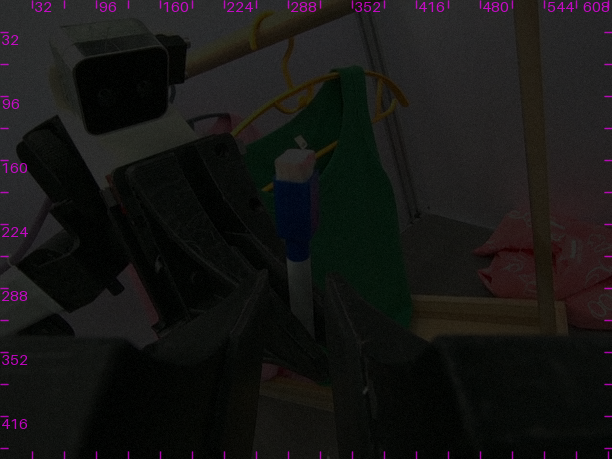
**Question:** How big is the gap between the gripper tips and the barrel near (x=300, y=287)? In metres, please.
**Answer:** 0.005

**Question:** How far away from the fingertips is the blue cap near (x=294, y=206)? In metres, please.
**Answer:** 0.036

